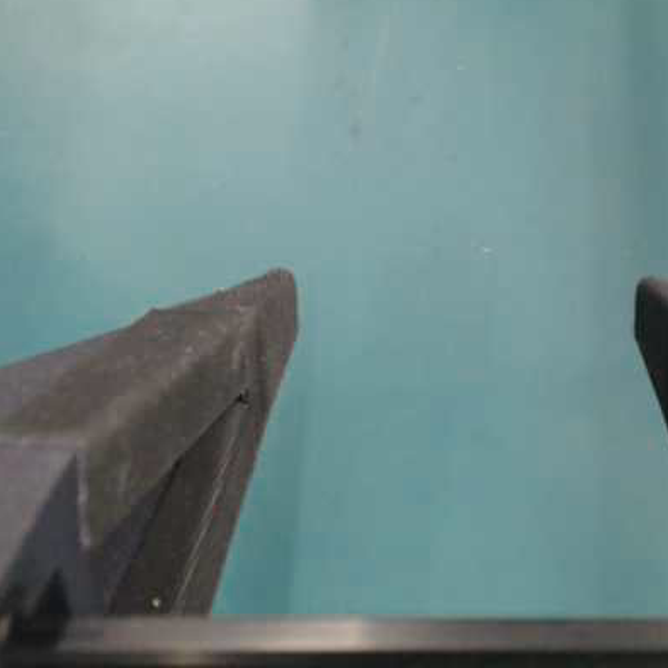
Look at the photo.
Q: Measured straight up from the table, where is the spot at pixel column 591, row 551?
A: about 0.000 m
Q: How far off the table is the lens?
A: about 0.228 m
